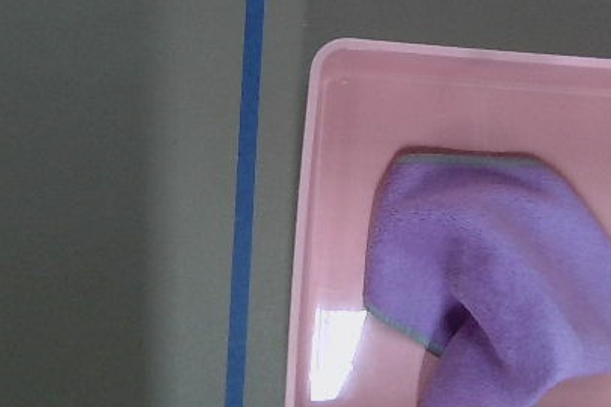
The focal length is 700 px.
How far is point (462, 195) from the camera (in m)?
0.37
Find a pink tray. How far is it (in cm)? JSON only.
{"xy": [337, 260], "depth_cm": 39.3}
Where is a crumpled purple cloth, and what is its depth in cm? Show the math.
Position in the image: (501, 290)
Edge pixels: (380, 185), (557, 385)
Apparent size = √((557 − 380)² + (385 − 185)²) = 267 px
Actual size ≈ 13.3 cm
Depth = focal length × actual size / apparent size = 700 × 13.3 / 267 = 34.9 cm
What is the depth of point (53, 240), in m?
0.38
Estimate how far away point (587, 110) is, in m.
0.40
